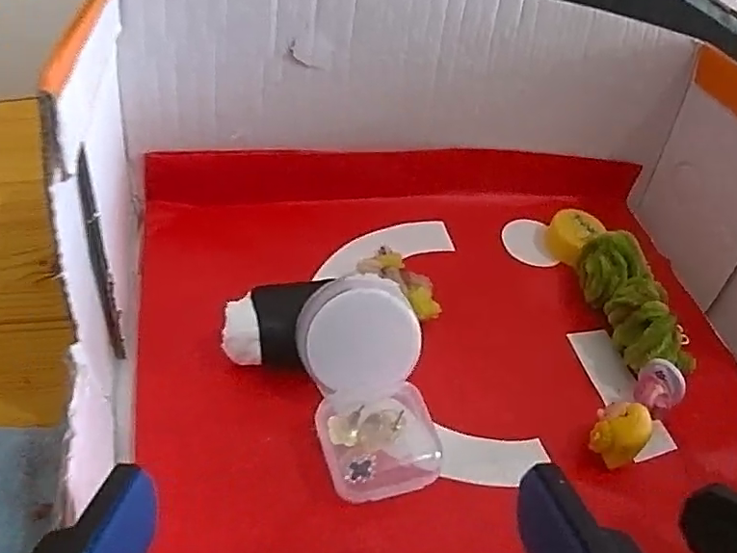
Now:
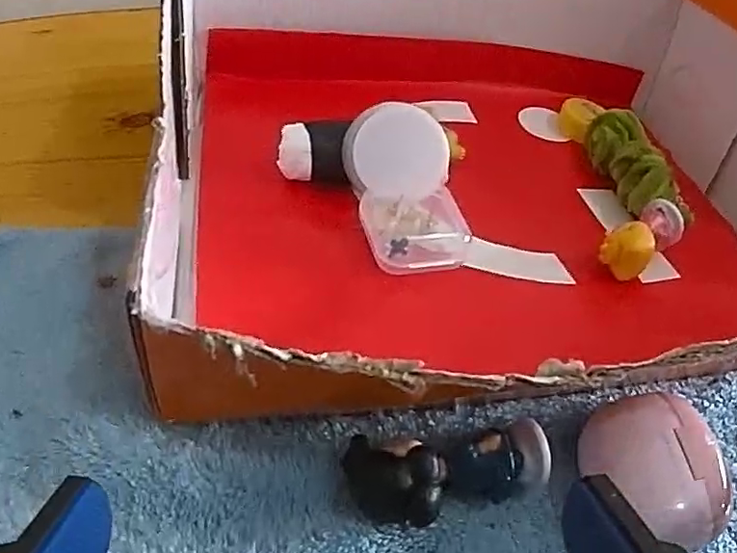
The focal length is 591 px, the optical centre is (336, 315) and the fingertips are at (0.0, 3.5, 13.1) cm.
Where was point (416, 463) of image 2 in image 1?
out of view
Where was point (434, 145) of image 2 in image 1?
[401, 332]
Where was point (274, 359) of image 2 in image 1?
out of view
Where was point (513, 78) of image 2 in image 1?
[496, 186]
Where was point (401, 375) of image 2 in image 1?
out of view
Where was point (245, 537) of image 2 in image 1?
out of view
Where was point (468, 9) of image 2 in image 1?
[445, 109]
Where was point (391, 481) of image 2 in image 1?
out of view
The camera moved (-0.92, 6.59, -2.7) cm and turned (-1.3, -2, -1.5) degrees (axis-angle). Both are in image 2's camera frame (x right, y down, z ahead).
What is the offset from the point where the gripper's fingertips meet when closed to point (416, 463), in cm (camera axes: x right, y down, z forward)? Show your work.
Match in image 1: out of view, so can't triangulate
Depth by eye ~ 14.1 cm
Right of the camera = (x - centre x) * depth / focal length = (416 - 336) * 14.1 / 591 = 1.9 cm
Down from the camera = (y - centre y) * depth / focal length = (463 - 315) * 14.1 / 591 = 3.5 cm
Offset = (right, down, depth) - fingertips = (1.9, 3.5, 14.1) - (0.0, 3.5, 13.1) = (1.9, 0.0, 1.0) cm
Between the fingers? maybe
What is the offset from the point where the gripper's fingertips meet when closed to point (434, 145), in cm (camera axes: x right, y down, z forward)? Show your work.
Match in image 1: (401, 332)
Lens distortion: small
With the camera's turn undone = (401, 332) rotated by (1.3, 2, 1.5) degrees = (422, 321)
Parallax in y = 321 - 145 = 176 px
Pixels from centre = 321 - 315 = 6 px
Depth = (focal length * move down - pixels from centre * move ahead) / parallax = (591 * 6.59 - 6 * (-2.7)) / 176 = (3894.69 - (-16.2)) / 176 = 3910.89 / 176 = 22.2 cm
Right of the camera ~ 3.8 cm
Down from the camera ~ -6.6 cm
Offset = (right, down, depth) - fingertips = (3.8, -6.6, 22.2) - (0.0, 3.5, 13.1) = (3.8, -10.1, 9.1) cm
Between the fingers? no
